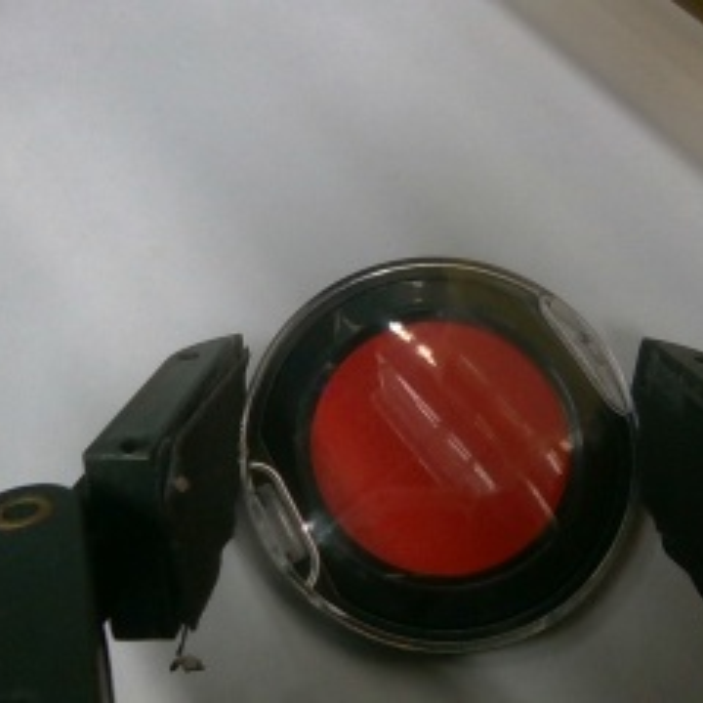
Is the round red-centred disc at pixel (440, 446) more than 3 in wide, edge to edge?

No.

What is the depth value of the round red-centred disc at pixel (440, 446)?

8.4 cm or so.

